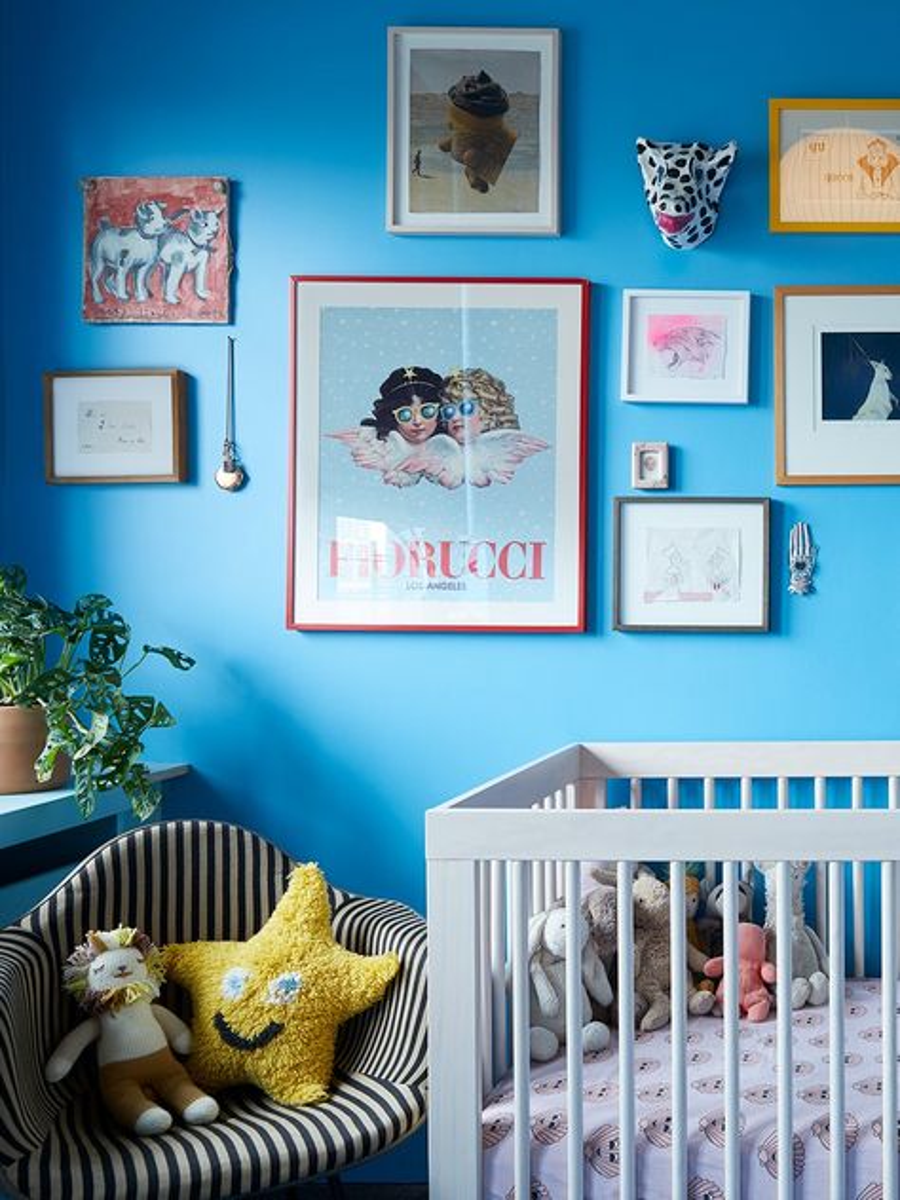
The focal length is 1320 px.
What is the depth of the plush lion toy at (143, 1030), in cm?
185.5
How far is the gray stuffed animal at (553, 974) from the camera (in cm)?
204.7
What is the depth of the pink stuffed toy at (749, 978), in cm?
221.1
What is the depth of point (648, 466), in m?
2.54
